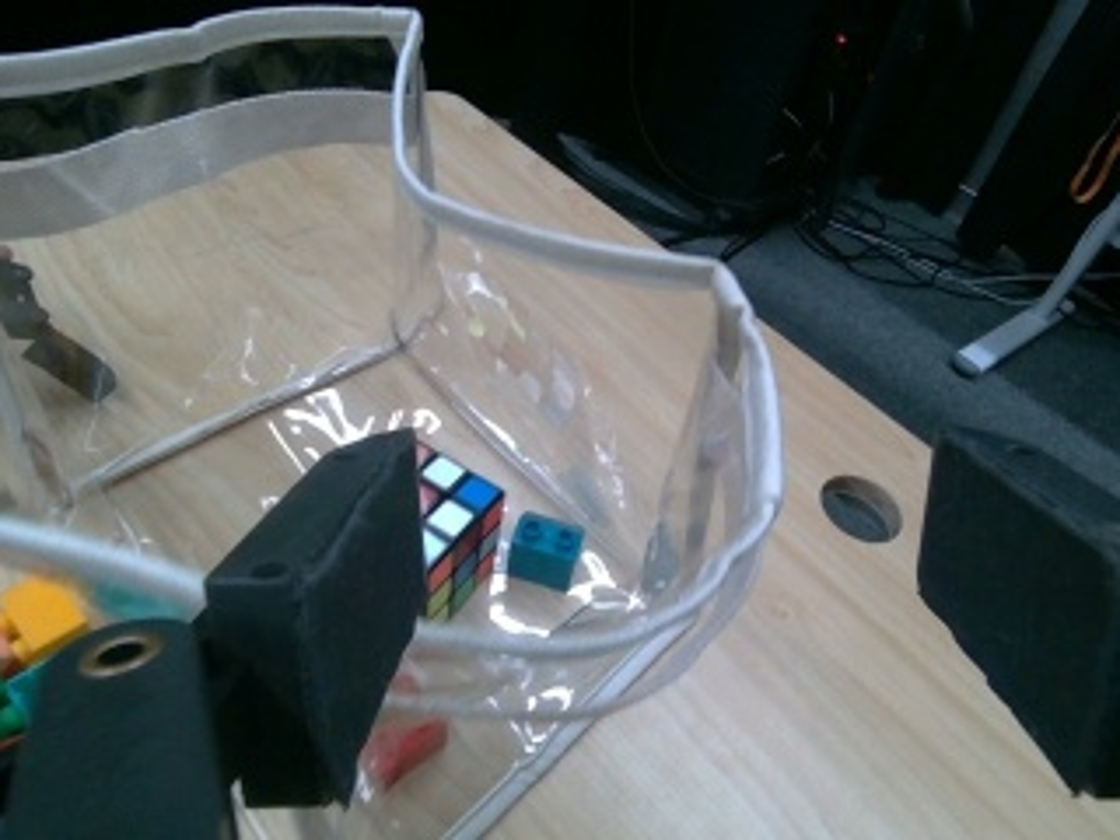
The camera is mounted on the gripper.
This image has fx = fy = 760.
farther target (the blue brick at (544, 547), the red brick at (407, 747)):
The blue brick.
